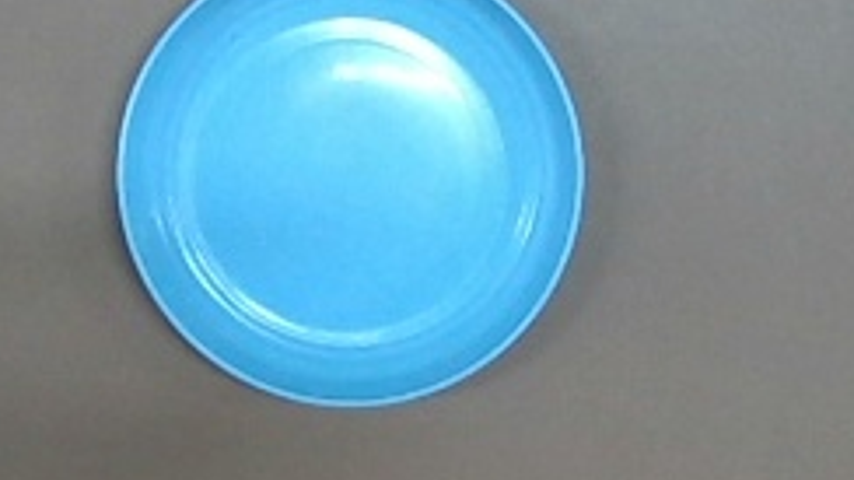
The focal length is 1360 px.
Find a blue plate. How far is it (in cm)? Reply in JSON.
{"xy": [351, 173], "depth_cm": 59.4}
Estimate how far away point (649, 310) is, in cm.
61.2
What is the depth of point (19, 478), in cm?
61.9
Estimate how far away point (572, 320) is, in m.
0.612
